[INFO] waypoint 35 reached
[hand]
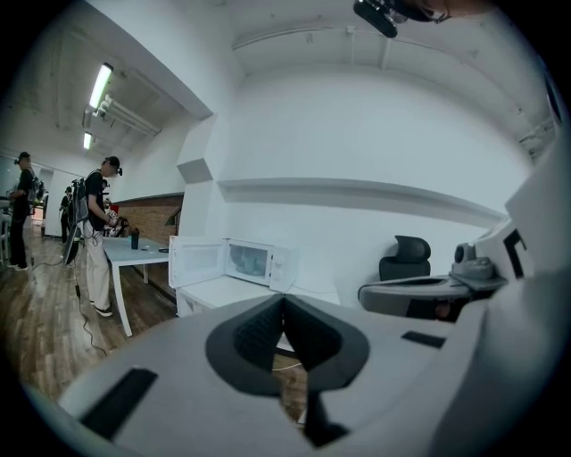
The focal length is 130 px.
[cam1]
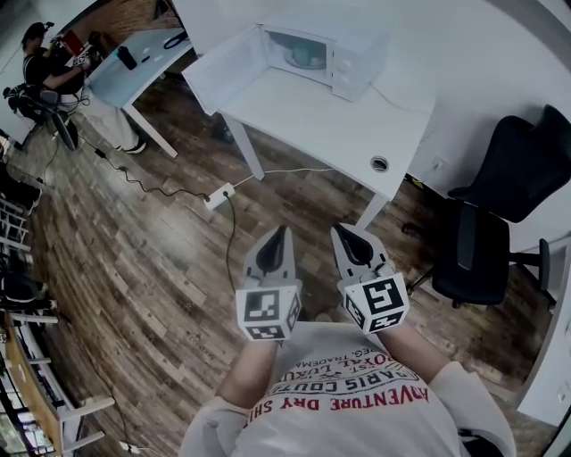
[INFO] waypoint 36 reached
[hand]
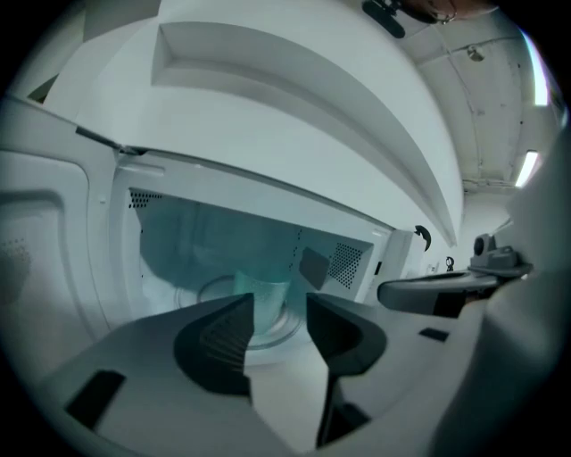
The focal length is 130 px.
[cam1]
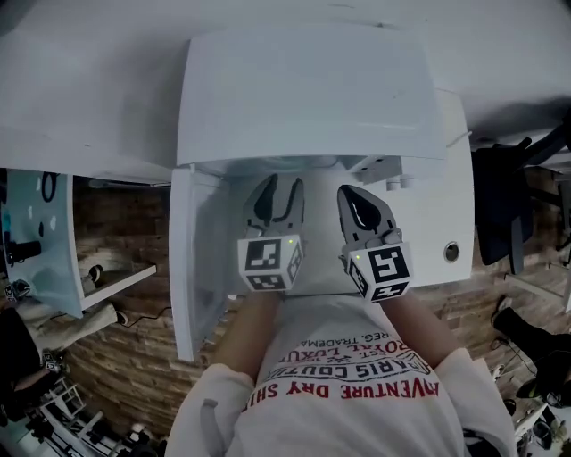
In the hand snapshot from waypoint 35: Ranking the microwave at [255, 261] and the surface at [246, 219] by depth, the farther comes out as the surface at [246, 219].
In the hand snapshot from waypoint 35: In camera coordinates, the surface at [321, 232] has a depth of 963 mm.
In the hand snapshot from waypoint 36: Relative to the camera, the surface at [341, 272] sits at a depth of 204 mm.
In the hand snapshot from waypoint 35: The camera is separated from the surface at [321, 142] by 846 mm.
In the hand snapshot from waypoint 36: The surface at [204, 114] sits 284 mm from the camera.
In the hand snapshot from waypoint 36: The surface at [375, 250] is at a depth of 171 mm.
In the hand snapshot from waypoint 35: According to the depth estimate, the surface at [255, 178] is 972 mm from the camera.
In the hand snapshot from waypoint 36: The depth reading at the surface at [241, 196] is 102 mm.
